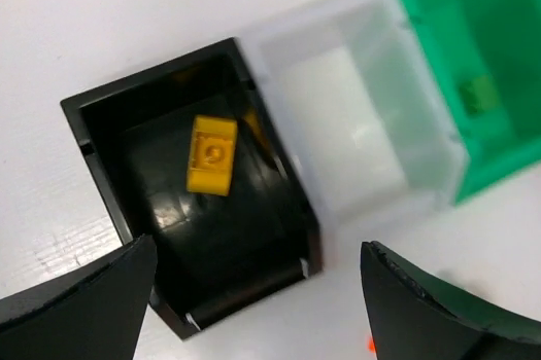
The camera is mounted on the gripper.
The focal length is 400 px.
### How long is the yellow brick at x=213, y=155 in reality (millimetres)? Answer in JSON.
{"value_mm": 60}

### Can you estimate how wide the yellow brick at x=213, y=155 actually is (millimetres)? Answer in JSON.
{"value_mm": 34}

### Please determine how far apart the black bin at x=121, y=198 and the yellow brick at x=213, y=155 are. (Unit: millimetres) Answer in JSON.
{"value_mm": 86}

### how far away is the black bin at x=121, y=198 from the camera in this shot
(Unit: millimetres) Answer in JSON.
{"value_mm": 256}

